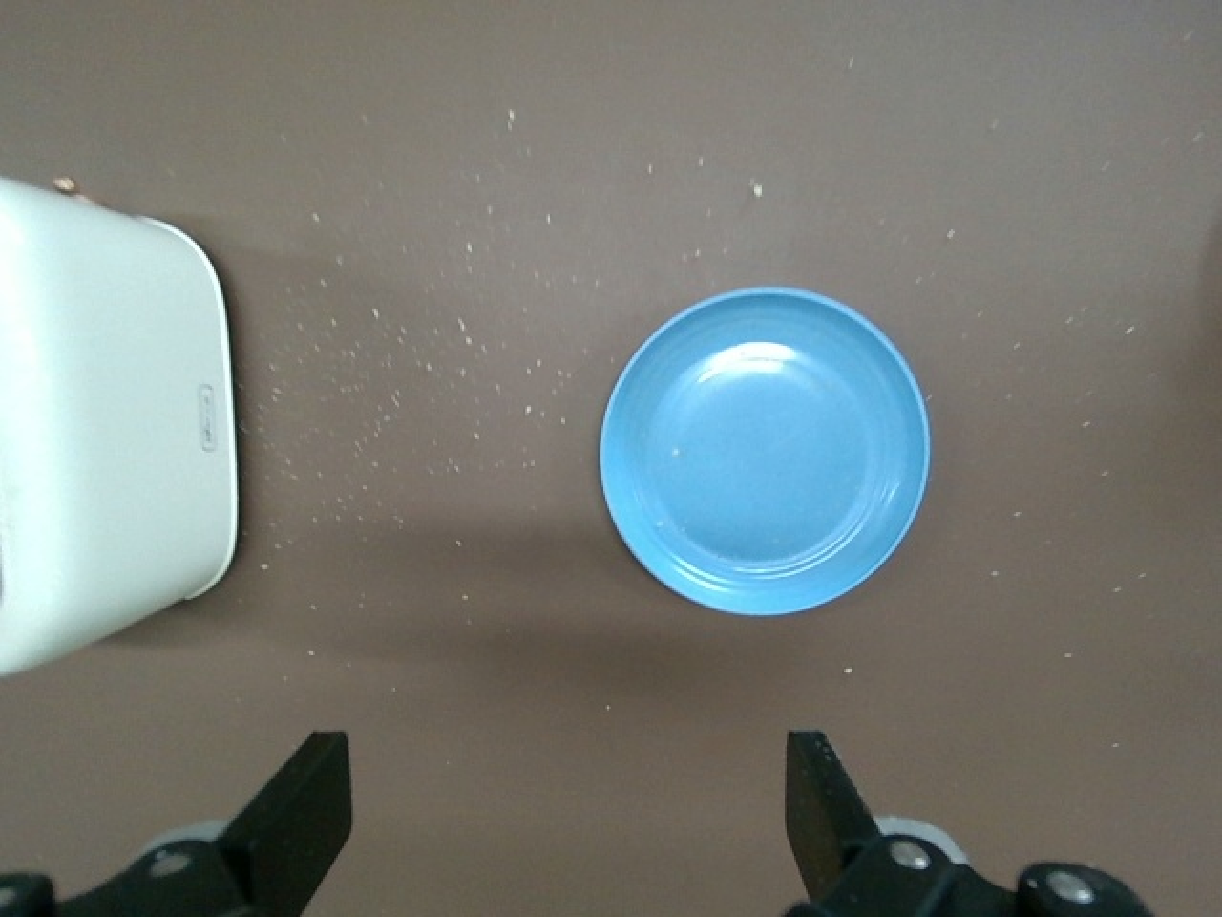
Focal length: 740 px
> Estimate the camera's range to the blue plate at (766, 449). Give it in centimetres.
It's about 46.3 centimetres away.
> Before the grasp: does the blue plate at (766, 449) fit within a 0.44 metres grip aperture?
yes
